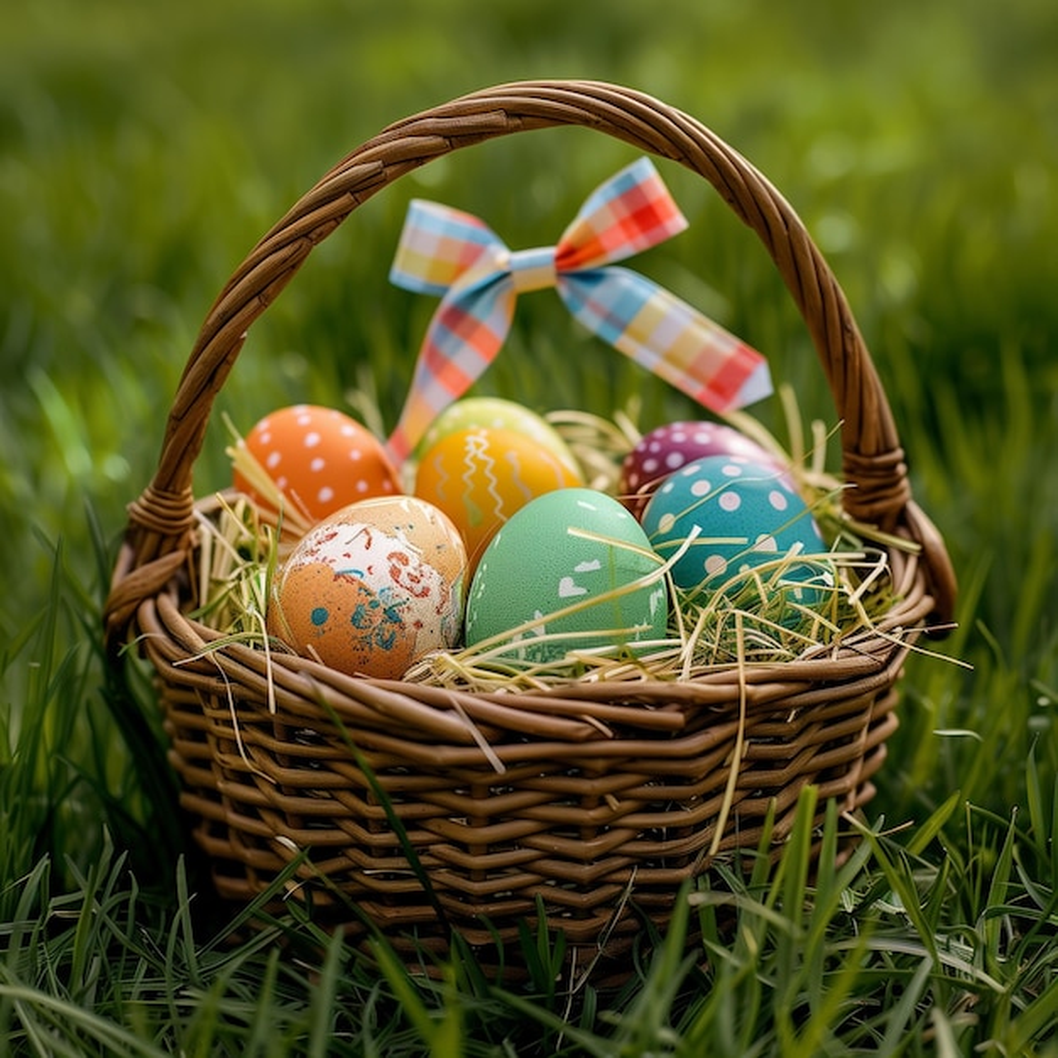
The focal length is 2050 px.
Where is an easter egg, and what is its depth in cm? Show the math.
Location: (372, 587)
Edges: (271, 634), (463, 546)
Apparent size = sqrt((463 - 271)^2 + (634 - 546)^2) = 211 px
Physical size ≈ 5.0 cm
Depth = focal length * physical size / apparent size = 2050 * 5.0 / 211 = 48.6 cm
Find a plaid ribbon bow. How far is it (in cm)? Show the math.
Location: (582, 289)
Edges: (392, 279), (764, 360)
Apparent size = sqrt((764 - 392)^2 + (360 - 279)^2) = 381 px
Physical size ≈ 10.5 cm
Depth = focal length * physical size / apparent size = 2050 * 10.5 / 381 = 56.5 cm
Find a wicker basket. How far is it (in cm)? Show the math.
Location: (553, 744)
Edges: (323, 913), (803, 230)
Apparent size = sqrt((803 - 323)^2 + (913 - 230)^2) = 835 px
Physical size ≈ 18.9 cm
Depth = focal length * physical size / apparent size = 2050 * 18.9 / 835 = 46.4 cm
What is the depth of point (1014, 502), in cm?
65.2
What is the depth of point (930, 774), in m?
0.551
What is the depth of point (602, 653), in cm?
46.6
